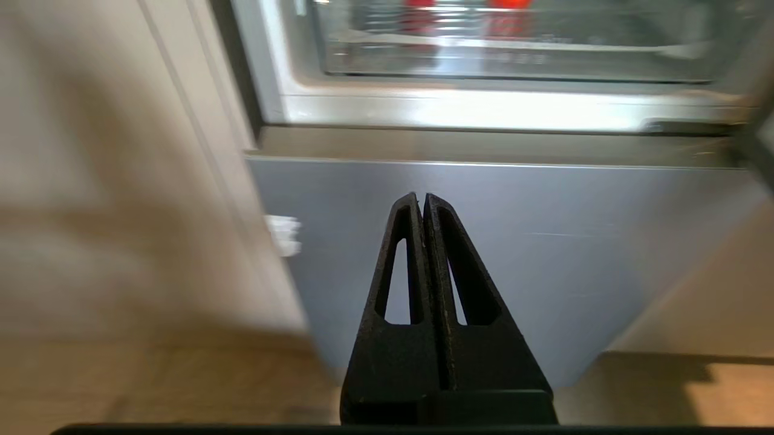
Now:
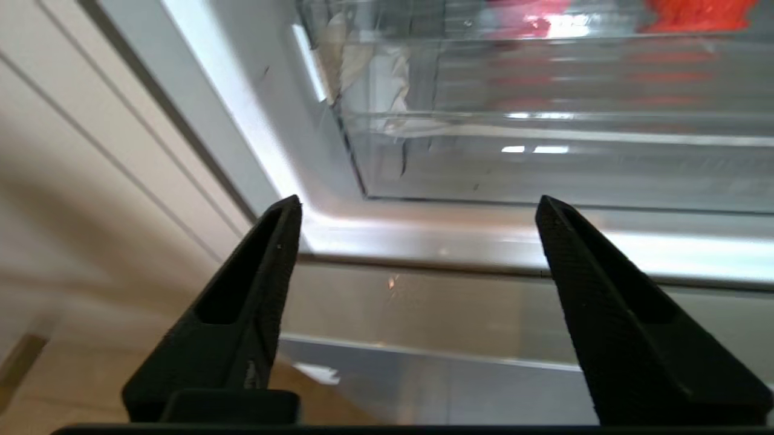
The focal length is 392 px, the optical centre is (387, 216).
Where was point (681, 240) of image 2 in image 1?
[496, 98]
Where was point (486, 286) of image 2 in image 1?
[398, 138]
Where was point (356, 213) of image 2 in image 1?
[318, 86]
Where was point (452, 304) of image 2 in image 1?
[377, 145]
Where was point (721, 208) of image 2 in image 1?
[516, 84]
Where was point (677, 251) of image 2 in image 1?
[496, 106]
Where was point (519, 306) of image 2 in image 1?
[416, 146]
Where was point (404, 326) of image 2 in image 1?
[349, 155]
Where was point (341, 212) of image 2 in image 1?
[311, 86]
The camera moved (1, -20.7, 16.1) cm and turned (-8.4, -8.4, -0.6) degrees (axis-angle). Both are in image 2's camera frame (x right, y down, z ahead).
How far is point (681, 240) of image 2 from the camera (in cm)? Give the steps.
Same point in image 1: (496, 98)
Lens distortion: small
Corrected for the turn = (496, 98) rotated by (8.4, 8.4, 0.6) degrees = (572, 25)
Parallax in y = 25 - 240 = -215 px
Pixels from centre = 25 - 216 = -191 px
Depth = (focal length × move down - pixels from centre × move ahead) / parallax = (392 × (-20.7) - (-191) × 16.1) / (-215) = (-8114.4 - (-3075.1)) / (-215) = -5039.3 / (-215) = 23.4 cm
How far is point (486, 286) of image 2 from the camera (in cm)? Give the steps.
Same point in image 1: (398, 138)
Lens distortion: small
Corrected for the turn = (398, 138) rotated by (8.4, 8.4, 0.6) degrees = (459, 75)
Parallax in y = 75 - 286 = -211 px
Pixels from centre = 75 - 216 = -141 px
Depth = (focal length × move down - pixels from centre × move ahead) / parallax = (392 × (-20.7) - (-141) × 16.1) / (-211) = (-8114.4 - (-2270.1)) / (-211) = -5844.3 / (-211) = 27.7 cm
